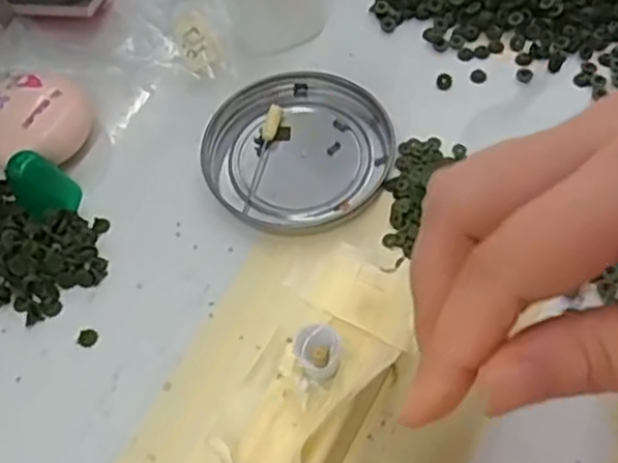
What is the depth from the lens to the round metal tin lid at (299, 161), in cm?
30.0
